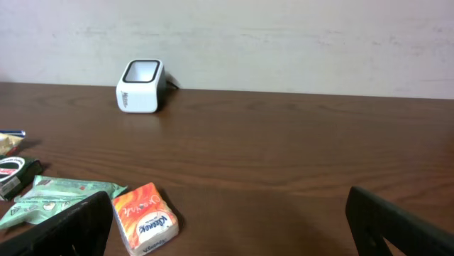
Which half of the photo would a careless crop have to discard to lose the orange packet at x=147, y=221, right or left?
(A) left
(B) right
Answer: A
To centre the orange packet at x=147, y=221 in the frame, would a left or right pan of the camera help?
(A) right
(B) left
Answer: B
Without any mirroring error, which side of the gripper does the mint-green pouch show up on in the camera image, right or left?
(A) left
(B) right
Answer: A
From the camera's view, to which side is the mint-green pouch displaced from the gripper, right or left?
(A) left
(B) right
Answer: A
